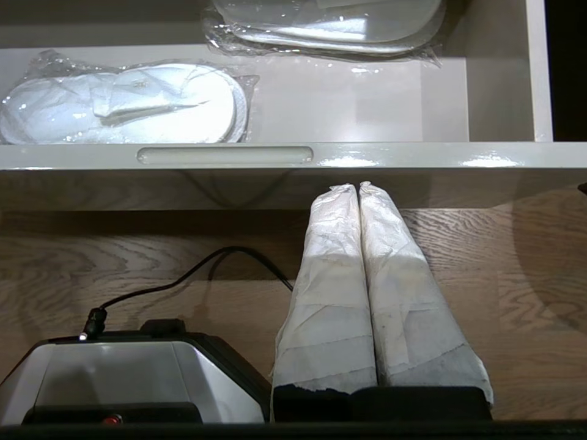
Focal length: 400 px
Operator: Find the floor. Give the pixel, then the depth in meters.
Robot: (541,275), 0.782 metres
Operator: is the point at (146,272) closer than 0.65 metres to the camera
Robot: No
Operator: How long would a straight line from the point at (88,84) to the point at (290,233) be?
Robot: 0.484 metres
